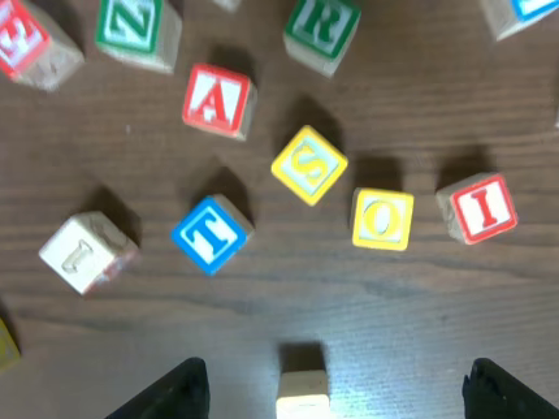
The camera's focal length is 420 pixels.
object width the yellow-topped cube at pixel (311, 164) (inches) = 1.2
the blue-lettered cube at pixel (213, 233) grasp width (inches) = 1.3
